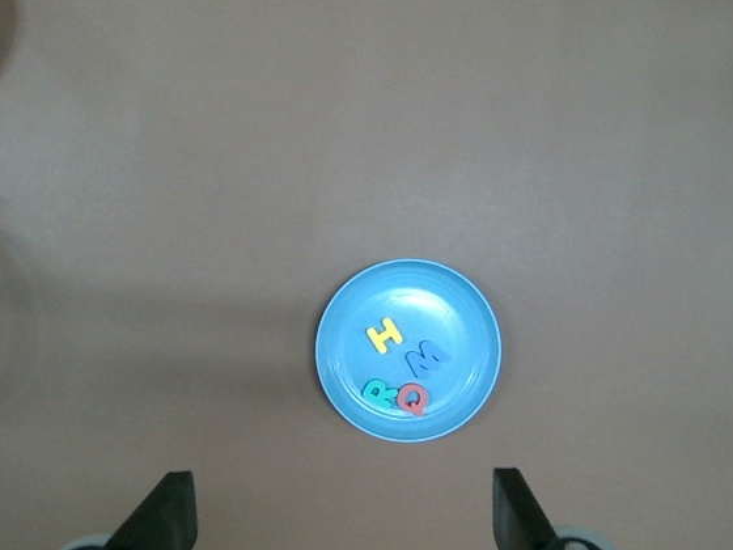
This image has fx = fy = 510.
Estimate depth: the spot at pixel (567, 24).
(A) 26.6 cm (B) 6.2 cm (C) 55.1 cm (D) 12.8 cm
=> (C)
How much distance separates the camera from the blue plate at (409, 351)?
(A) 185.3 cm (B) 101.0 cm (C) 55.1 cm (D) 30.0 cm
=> (C)
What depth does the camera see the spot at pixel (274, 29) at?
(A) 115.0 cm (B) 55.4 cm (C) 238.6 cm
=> (B)
